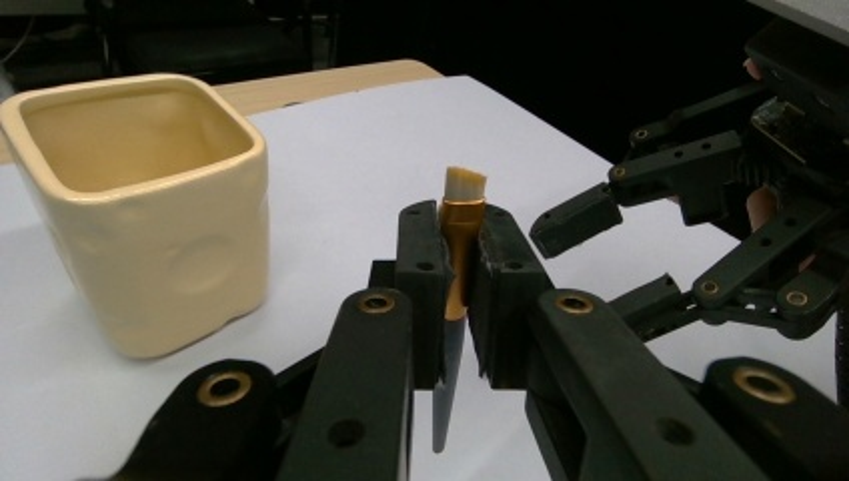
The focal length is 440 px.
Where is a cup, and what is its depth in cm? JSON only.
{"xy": [139, 211], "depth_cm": 15.8}
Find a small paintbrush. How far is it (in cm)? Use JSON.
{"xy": [459, 249], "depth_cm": 10.4}
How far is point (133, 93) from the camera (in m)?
0.205
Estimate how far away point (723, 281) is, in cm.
14.6
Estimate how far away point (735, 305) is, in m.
0.147
